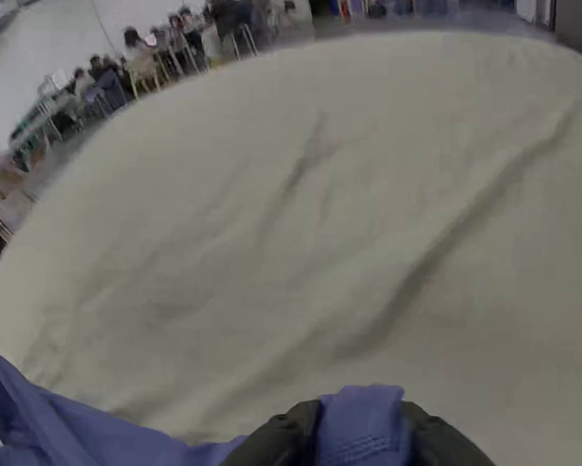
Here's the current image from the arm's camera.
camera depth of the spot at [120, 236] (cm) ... 41
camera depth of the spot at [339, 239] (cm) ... 27
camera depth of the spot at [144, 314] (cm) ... 29
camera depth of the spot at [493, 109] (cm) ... 36
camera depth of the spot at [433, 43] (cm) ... 70
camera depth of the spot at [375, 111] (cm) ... 43
